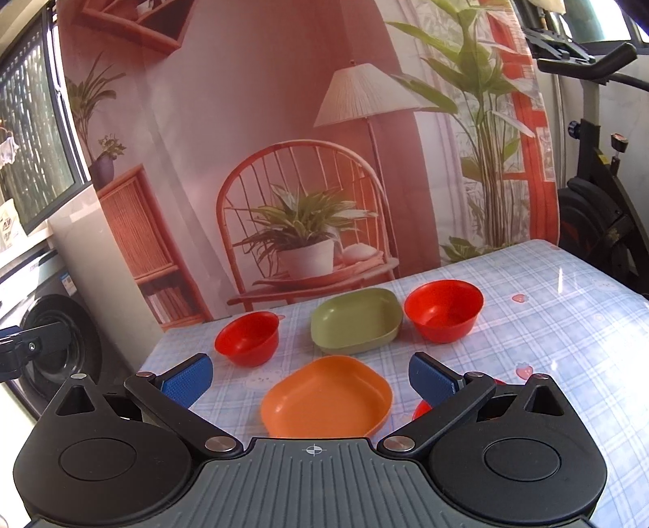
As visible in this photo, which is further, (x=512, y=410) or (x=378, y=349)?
(x=378, y=349)

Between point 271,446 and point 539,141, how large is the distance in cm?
89.1

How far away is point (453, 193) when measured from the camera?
2.208ft

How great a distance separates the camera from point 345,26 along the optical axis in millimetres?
483

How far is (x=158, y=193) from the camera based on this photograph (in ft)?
2.233

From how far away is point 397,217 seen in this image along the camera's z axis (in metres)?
0.713

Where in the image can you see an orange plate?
[329, 398]

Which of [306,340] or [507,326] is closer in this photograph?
[507,326]

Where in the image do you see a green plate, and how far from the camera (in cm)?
[357, 319], 51.6 cm

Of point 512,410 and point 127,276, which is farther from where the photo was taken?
point 127,276

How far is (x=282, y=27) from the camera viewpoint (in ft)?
1.596

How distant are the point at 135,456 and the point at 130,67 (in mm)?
863

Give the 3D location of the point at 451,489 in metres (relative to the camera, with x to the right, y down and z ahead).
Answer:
(0.025, 0.037, 0.041)

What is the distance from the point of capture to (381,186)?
0.673 metres

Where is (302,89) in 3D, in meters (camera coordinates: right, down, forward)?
(-0.026, -0.425, 0.565)

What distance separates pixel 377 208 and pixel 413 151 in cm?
16.7

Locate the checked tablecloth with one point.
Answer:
[568, 325]

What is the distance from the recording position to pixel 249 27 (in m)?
0.484

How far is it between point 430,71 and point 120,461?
772 millimetres

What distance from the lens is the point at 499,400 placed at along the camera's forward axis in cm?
7.5
